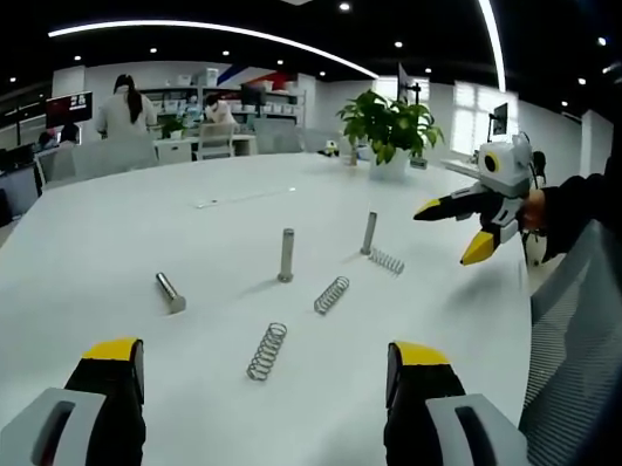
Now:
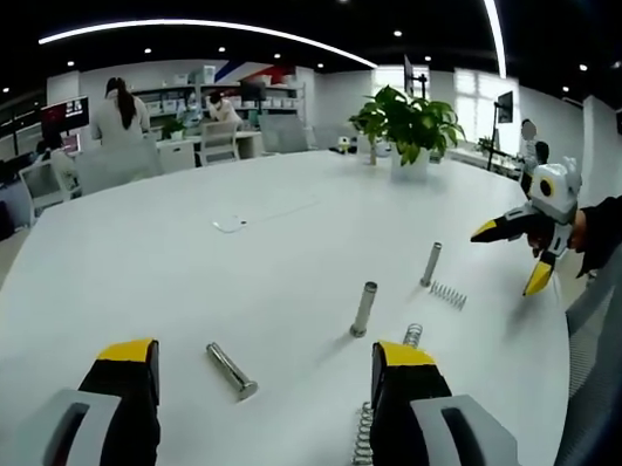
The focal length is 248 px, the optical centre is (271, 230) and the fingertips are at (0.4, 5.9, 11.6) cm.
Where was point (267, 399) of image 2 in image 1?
[193, 316]
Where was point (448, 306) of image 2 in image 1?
[385, 271]
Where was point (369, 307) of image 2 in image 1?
[291, 252]
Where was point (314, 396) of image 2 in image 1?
[232, 318]
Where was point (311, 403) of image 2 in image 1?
[228, 322]
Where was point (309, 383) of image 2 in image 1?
[231, 308]
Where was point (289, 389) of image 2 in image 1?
[214, 311]
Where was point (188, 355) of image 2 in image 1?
[142, 285]
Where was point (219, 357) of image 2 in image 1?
[164, 283]
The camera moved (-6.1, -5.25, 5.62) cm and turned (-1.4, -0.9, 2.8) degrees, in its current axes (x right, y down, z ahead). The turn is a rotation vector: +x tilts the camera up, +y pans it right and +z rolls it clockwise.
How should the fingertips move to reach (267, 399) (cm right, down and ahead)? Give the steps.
Same point in image 1: (193, 316)
Lens distortion: too large to triangulate
Estimated depth ≈ 15.8 cm
Right of the camera ≈ -0.3 cm
Down from the camera ≈ 13.0 cm
From the fingertips = (right, down, depth) - fingertips = (-0.3, 13.0, 15.8) - (0.4, 5.9, 11.6) = (-0.7, 7.1, 4.2) cm
Would the fingertips close on that exact spot? no
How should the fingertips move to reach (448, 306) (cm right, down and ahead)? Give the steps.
Same point in image 1: (385, 271)
Lens distortion: too large to triangulate
Estimated depth ≈ 23.1 cm
Right of the camera ≈ 21.1 cm
Down from the camera ≈ 9.0 cm
From the fingertips = (right, down, depth) - fingertips = (21.1, 9.0, 23.1) - (0.4, 5.9, 11.6) = (20.7, 3.1, 11.5) cm
Would the fingertips close on that exact spot? no
